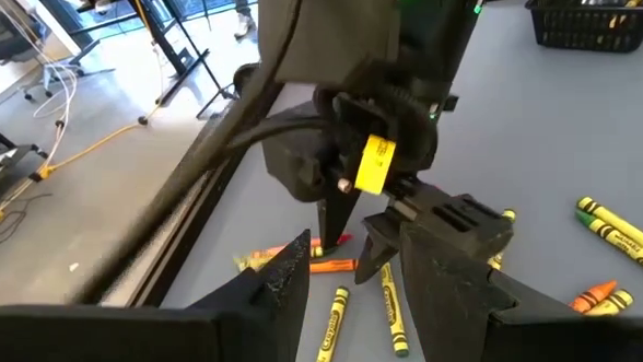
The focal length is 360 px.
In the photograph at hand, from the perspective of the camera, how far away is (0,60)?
347.8 centimetres

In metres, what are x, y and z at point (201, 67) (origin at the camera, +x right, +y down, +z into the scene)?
(-0.964, -0.914, 2.811)

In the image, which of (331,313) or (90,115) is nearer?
(331,313)

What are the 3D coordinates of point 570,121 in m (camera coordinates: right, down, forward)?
(0.221, -0.053, 0.316)

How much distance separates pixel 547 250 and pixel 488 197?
0.059 metres

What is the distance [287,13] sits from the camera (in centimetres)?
13.9

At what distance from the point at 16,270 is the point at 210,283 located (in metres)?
2.132

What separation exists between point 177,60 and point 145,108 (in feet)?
1.481

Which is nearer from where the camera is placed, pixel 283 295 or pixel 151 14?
pixel 283 295

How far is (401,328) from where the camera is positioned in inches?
9.38

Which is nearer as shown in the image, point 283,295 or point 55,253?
point 283,295

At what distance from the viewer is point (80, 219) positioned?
1.931 m

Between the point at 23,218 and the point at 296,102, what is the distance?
8.144 feet

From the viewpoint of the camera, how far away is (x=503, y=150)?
0.318m

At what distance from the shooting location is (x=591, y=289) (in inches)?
8.68

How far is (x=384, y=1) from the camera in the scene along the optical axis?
0.122m

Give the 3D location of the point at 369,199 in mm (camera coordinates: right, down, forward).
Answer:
(44, 17, 328)

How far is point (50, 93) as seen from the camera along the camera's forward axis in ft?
11.804

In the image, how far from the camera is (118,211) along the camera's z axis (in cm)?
186.4

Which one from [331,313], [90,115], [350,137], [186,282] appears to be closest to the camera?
[350,137]

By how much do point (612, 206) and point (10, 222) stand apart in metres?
2.873

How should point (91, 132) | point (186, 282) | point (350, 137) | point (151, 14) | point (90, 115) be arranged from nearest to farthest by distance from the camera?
1. point (350, 137)
2. point (186, 282)
3. point (151, 14)
4. point (91, 132)
5. point (90, 115)

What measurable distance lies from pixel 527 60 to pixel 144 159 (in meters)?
2.195
